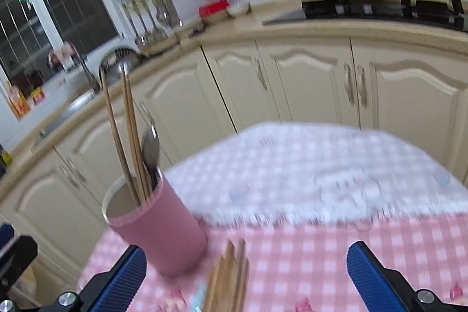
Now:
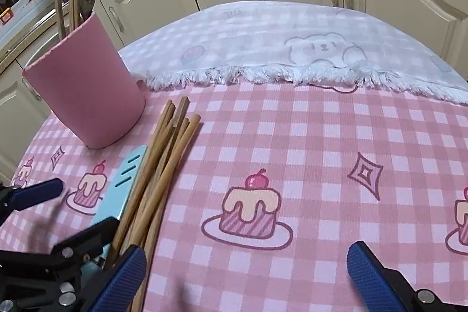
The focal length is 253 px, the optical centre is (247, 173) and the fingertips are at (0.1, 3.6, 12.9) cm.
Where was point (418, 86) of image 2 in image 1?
[420, 210]
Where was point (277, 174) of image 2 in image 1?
[316, 301]
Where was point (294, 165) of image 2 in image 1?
[328, 294]
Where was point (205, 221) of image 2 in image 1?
out of view
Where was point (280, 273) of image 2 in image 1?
out of view
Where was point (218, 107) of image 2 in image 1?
[269, 248]
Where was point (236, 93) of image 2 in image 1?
[281, 236]
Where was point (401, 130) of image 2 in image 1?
[404, 255]
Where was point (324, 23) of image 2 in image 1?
[344, 151]
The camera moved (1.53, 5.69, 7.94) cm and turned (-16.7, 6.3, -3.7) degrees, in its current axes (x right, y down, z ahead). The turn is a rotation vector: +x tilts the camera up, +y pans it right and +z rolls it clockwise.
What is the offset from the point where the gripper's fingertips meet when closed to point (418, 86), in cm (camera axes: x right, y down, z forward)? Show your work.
In image 1: (420, 210)
Lens distortion: too large to triangulate
Depth ≈ 17.4 cm
Right of the camera ≈ 15.0 cm
Down from the camera ≈ -7.6 cm
From the fingertips = (right, down, depth) − fingertips = (15.0, -7.6, 17.4) − (0.1, 3.6, 12.9) = (14.9, -11.2, 4.5) cm
Between the fingers? no
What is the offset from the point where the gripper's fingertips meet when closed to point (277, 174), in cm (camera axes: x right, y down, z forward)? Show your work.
In image 1: (316, 301)
Lens distortion: too large to triangulate
Depth ≈ 16.2 cm
Right of the camera = (x − centre x) × depth ÷ focal length = (277 − 247) × 16.2 ÷ 253 = 1.9 cm
Down from the camera = (y − centre y) × depth ÷ focal length = (174 − 173) × 16.2 ÷ 253 = 0.1 cm
From the fingertips = (right, down, depth) − fingertips = (1.9, 0.1, 16.2) − (0.1, 3.6, 12.9) = (1.8, -3.5, 3.3) cm
Between the fingers? no
